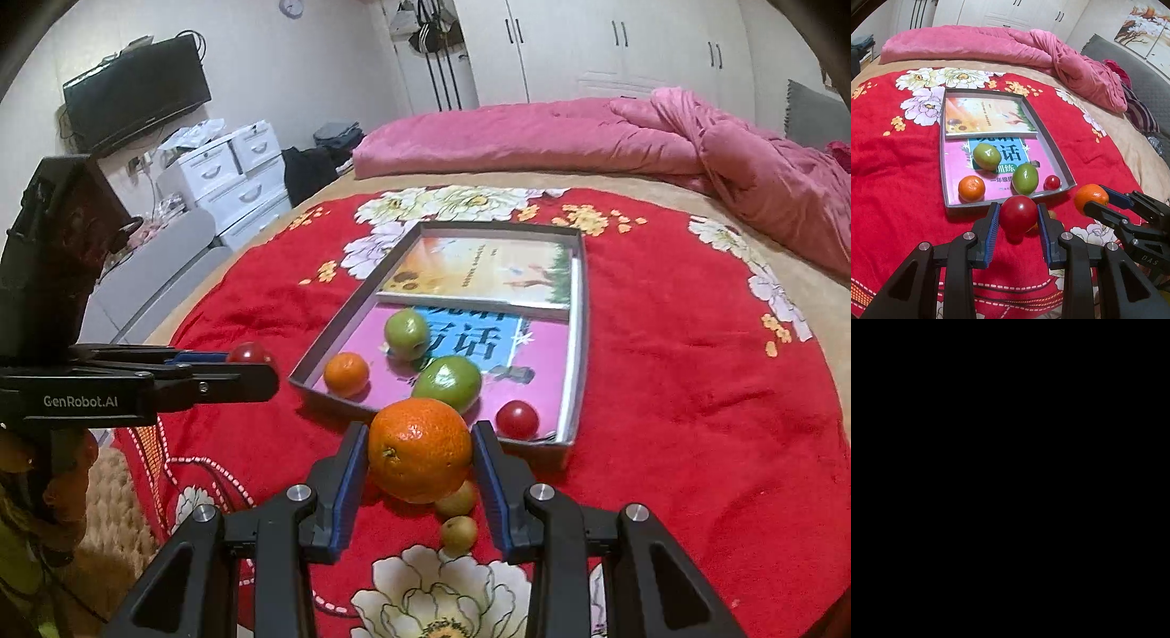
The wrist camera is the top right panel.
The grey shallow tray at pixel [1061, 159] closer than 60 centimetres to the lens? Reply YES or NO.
YES
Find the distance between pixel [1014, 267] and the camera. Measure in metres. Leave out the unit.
0.17
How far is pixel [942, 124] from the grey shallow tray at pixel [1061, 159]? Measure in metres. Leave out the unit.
0.25
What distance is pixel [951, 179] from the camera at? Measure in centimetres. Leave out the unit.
23
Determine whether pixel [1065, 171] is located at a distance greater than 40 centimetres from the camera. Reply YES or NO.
NO
